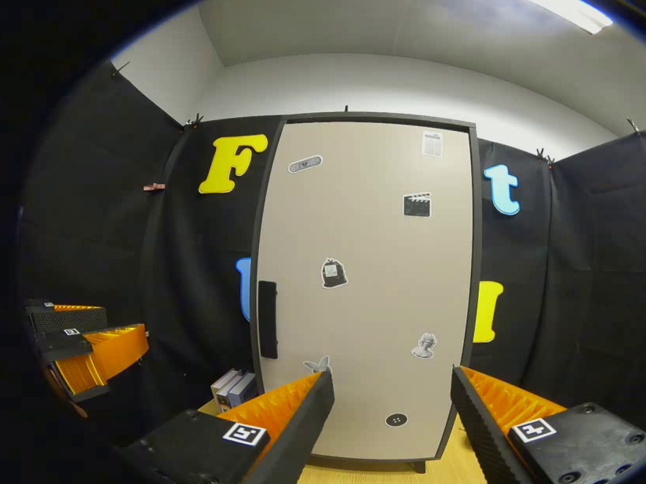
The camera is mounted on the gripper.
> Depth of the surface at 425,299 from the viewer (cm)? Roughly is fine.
Roughly 35cm
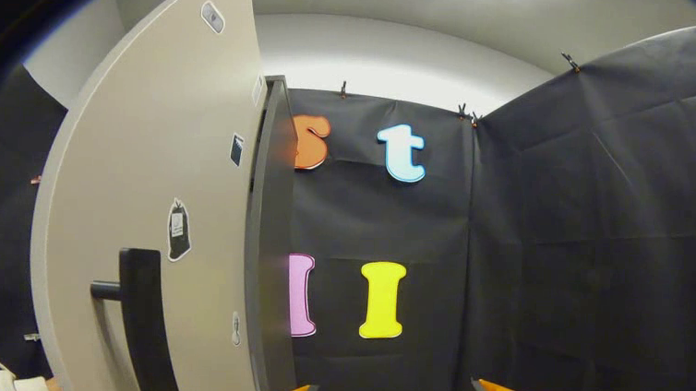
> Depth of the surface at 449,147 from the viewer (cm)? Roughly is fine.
Roughly 104cm
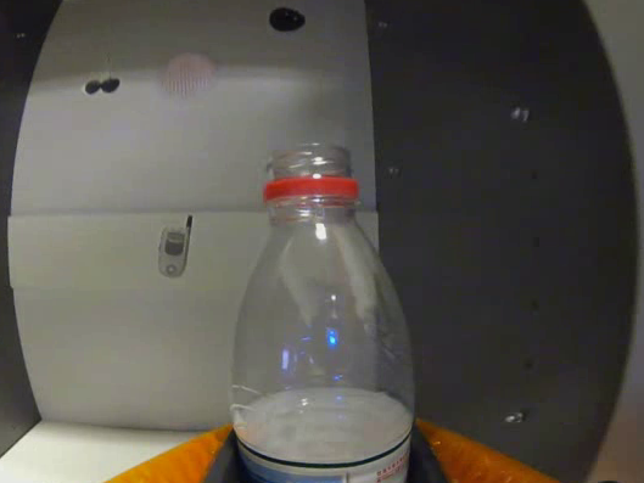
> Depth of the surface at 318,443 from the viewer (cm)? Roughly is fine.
Roughly 9cm
